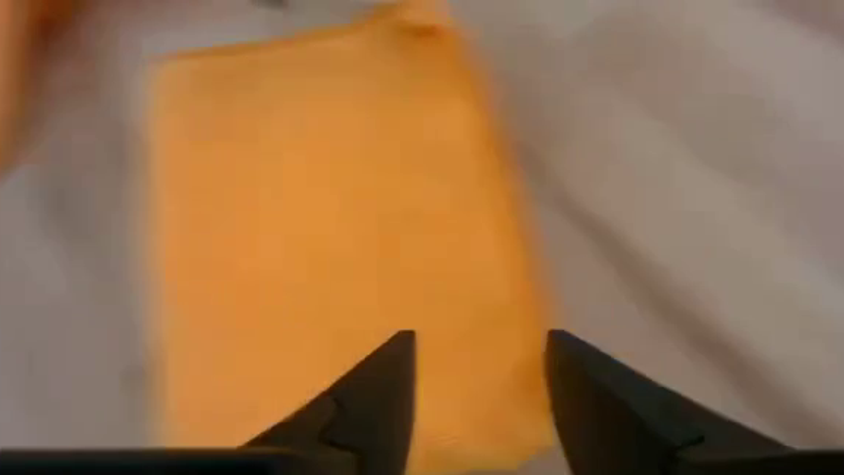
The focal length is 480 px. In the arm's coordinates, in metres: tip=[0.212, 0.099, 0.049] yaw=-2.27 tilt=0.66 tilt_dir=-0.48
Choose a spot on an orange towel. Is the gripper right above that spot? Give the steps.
Orange towel: pixel (337, 229)
Going straight down, the gripper lands at: (503, 369)
Offset right in the picture ≈ -0.067 m
Offset up in the picture ≈ 0.058 m
Picture right, in the arm's axes = (cos(yaw), sin(yaw)) = (cos(-2.27), sin(-2.27)) = (-0.644, -0.765)
Picture up, in the arm's axes = (-sin(yaw), cos(yaw)) = (0.765, -0.644)
Move = offset right × picture right + offset up × picture up = -0.067 × (-0.644, -0.765) + 0.058 × (0.765, -0.644) = (0.088, 0.014) m
New position = tip + move = (0.212, 0.099) + (0.088, 0.014) = (0.300, 0.113) m
Distance to move = √(0.088² + 0.014²) = 0.089 m
Lined up (within 0.02 m)? 0.089 ≥ 0.02, so no
